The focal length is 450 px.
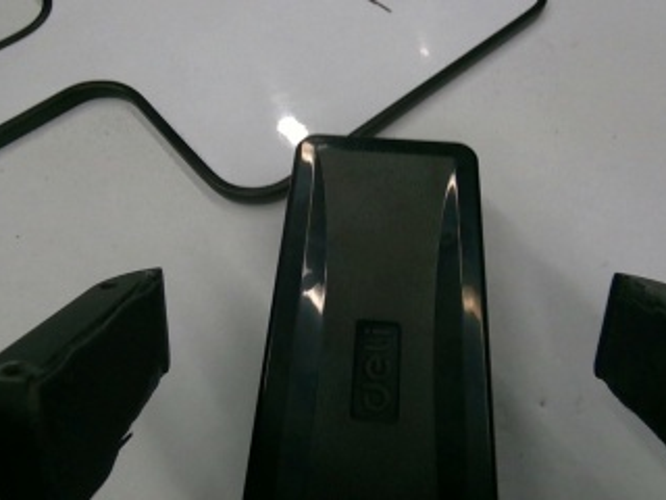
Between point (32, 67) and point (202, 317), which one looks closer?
point (202, 317)

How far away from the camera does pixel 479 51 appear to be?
168 millimetres

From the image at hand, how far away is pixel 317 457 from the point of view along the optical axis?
8.7cm

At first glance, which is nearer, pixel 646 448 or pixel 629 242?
pixel 646 448

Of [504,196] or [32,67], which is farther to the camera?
[32,67]

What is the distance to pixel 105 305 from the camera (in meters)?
0.070

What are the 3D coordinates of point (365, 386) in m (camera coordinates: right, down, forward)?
(0.007, 0.028, 0.093)

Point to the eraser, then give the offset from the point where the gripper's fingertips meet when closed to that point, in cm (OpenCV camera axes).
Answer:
(377, 209), offset (0.2, -1.6, 0.0)

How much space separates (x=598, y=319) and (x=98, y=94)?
0.180m

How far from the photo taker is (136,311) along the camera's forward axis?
7.4 cm

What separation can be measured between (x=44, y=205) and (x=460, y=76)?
15.0 cm

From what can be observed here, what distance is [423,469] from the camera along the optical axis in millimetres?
86

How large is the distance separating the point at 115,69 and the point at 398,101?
4.14 inches

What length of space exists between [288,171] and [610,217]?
4.03 inches

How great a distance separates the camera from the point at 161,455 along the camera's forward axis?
113 millimetres

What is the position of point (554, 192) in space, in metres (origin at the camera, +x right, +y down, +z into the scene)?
(0.071, -0.018, 0.145)

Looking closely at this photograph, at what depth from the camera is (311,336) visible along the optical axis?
0.098 meters

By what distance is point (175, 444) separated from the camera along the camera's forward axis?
11.4 cm
